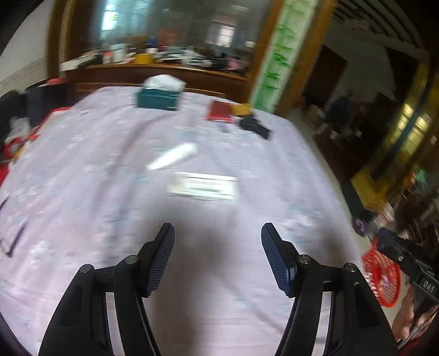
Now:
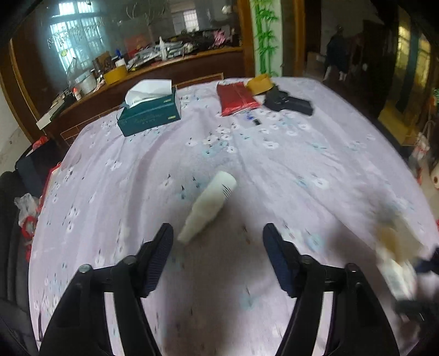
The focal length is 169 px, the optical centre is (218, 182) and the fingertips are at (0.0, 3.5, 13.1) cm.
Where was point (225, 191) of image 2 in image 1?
[186, 152]
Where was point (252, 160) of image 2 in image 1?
[210, 147]
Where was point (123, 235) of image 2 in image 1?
[111, 163]
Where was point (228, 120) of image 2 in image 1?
[208, 123]
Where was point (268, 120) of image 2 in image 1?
[235, 132]
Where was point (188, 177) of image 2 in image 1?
[167, 142]
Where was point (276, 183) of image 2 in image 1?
[219, 163]
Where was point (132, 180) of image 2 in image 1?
[131, 133]
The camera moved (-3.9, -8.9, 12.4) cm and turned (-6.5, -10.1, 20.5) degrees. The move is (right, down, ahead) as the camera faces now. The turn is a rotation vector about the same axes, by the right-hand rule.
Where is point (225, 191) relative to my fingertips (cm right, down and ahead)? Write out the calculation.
In image 1: (186, 152)
Lens distortion: small
With the camera's turn undone = (186, 152) rotated by (6.5, 10.1, -20.5) degrees = (203, 141)
Shift in y = 141 − 191 = -50 px
Pixels from centre = 141 − 182 = -41 px
Depth = (focal length × move down − pixels from centre × move ahead) / shift = (169 × (-8.9) − (-41) × 12.4) / (-50) = (-1504.1 − (-508.4)) / (-50) = -995.7 / (-50) = 19.9 cm
Right of the camera = (x − centre x) × depth / focal length = (225 − 218) × 19.9 / 169 = 0.8 cm
Down from the camera = (y − centre y) × depth / focal length = (191 − 182) × 19.9 / 169 = 1.1 cm
Offset = (right, down, depth) − fingertips = (0.8, 1.1, 19.9) − (0.0, 3.5, 13.1) = (0.8, -2.4, 6.8) cm
Is that point where the fingertips would close? no
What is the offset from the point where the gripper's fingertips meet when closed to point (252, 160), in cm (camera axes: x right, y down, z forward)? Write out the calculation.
In image 1: (210, 147)
Lens distortion: small
With the camera's turn undone = (210, 147) rotated by (6.5, 10.1, -20.5) degrees = (224, 127)
Shift in y = 127 − 160 = -33 px
Pixels from centre = 127 − 182 = -55 px
Depth = (focal length × move down − pixels from centre × move ahead) / shift = (169 × (-8.9) − (-55) × 12.4) / (-33) = (-1504.1 − (-682)) / (-33) = -822.1 / (-33) = 24.9 cm
Right of the camera = (x − centre x) × depth / focal length = (252 − 218) × 24.9 / 169 = 5.0 cm
Down from the camera = (y − centre y) × depth / focal length = (160 − 182) × 24.9 / 169 = -3.2 cm
Offset = (right, down, depth) − fingertips = (5.0, -3.2, 24.9) − (0.0, 3.5, 13.1) = (5.0, -6.7, 11.8) cm
Is that point where the fingertips would close? no
